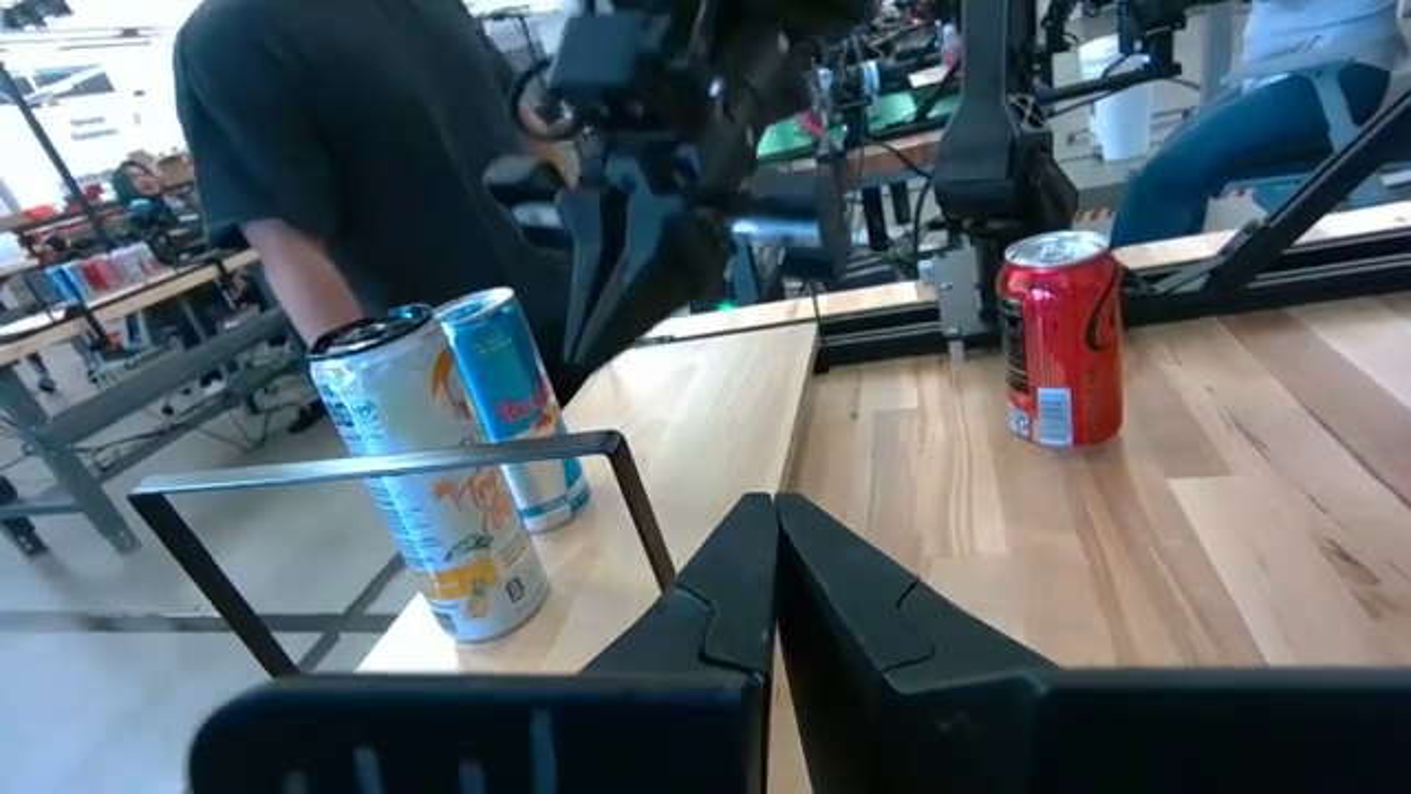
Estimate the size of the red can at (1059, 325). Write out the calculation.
True span ≈ 12.6 cm
Opposite edges: (1059, 232), (1059, 446)
Span in pixels = 446 - 232 = 214 px
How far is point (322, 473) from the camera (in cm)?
23.4
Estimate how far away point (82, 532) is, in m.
2.953
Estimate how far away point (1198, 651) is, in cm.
29.6
